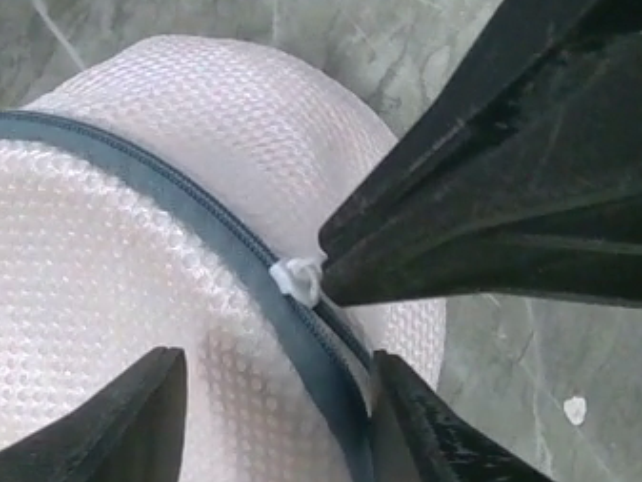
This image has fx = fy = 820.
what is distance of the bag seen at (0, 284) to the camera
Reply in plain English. Maybe 17.4 cm.
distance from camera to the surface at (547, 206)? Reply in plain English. Depth: 10.3 cm.
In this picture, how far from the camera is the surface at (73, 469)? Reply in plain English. Roughly 8.8 cm.
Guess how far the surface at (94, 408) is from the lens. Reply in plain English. 11.0 cm.
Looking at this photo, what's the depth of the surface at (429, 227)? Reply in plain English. The depth is 12.1 cm.
